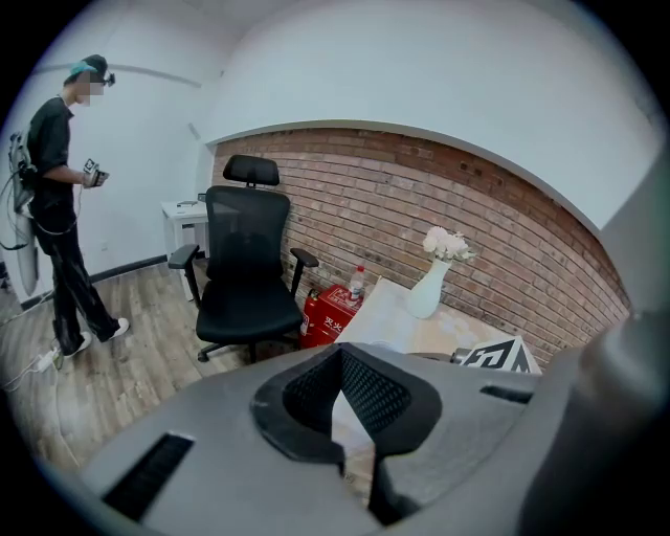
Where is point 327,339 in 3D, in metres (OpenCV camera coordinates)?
(-0.052, 0.434, 0.894)

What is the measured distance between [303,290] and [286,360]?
1.102 meters

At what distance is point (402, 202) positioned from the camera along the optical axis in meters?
0.725

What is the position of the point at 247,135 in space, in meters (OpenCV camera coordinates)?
(-0.745, -1.114, 1.004)

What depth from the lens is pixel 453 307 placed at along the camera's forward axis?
2.367 ft

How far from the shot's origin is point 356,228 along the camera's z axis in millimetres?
864

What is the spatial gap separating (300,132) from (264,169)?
35.4 cm

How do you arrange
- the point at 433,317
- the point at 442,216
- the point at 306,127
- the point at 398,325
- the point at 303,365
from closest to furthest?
the point at 303,365 → the point at 398,325 → the point at 433,317 → the point at 442,216 → the point at 306,127

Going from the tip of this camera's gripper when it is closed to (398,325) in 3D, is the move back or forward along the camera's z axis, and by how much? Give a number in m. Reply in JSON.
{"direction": "forward", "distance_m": 0.322}

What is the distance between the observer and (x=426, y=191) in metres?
0.659

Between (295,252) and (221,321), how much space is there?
488 millimetres

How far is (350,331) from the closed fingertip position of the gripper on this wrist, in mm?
283

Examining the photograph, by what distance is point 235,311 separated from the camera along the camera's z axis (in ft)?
2.217

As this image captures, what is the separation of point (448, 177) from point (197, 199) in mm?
2332

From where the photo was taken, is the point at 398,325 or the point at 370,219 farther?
the point at 370,219

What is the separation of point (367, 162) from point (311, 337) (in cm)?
111.5

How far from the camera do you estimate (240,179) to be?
83.7cm

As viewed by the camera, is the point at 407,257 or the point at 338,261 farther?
the point at 338,261

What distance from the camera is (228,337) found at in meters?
0.570

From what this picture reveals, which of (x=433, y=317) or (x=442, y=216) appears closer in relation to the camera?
(x=433, y=317)

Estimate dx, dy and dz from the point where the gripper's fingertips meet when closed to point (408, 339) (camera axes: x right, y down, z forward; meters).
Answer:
(0.188, 0.143, 0.273)

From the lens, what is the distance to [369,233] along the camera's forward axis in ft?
2.758

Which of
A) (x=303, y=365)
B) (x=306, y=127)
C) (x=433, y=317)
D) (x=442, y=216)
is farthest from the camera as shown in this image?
(x=306, y=127)

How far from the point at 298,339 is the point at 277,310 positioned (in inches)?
17.81

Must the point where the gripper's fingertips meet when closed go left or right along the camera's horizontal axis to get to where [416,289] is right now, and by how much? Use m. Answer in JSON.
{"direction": "right", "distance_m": 0.255}

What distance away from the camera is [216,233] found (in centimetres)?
78.5

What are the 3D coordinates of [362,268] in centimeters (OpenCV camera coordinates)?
(12.8, 0.7, 74.6)
